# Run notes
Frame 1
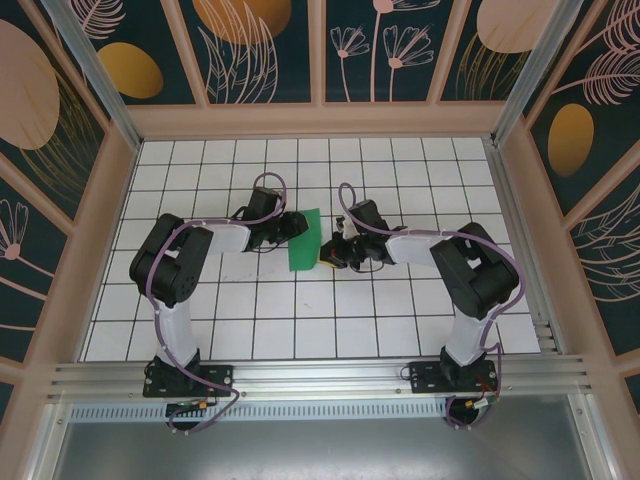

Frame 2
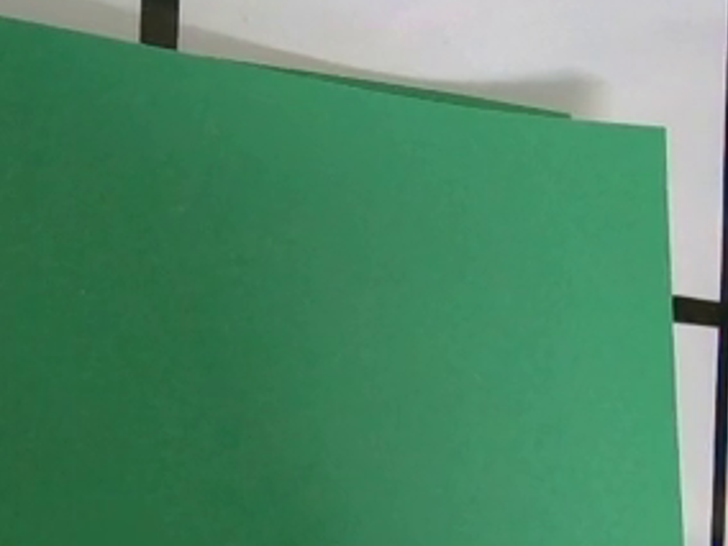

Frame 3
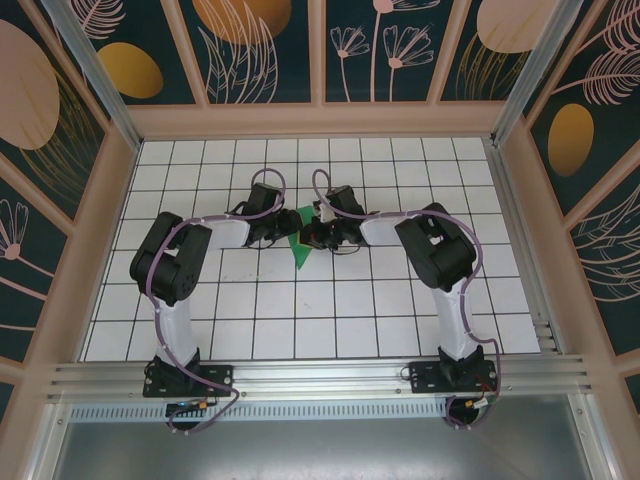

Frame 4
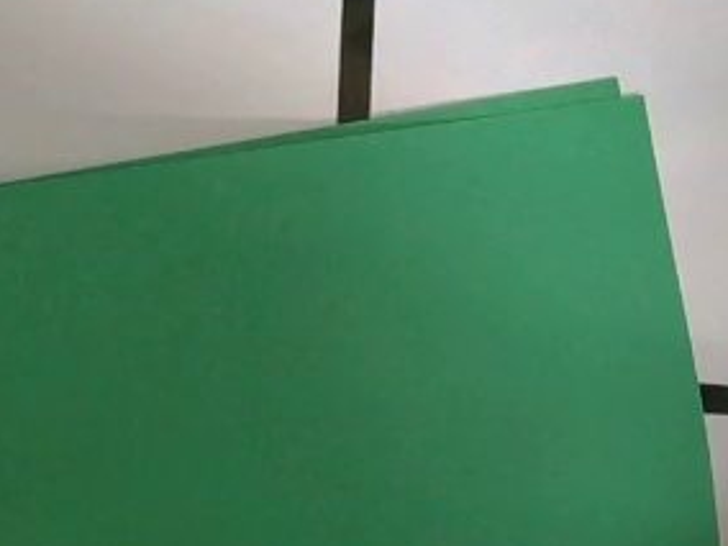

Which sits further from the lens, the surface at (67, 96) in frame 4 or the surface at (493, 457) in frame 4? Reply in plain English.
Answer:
Farther: the surface at (493, 457) in frame 4
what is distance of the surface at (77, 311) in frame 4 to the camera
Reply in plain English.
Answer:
8.7 centimetres, roughly.
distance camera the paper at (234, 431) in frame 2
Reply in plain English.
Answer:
Estimated at 9.6 centimetres.
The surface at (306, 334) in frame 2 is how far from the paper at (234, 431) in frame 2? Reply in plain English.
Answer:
Looks like 1.2 centimetres.
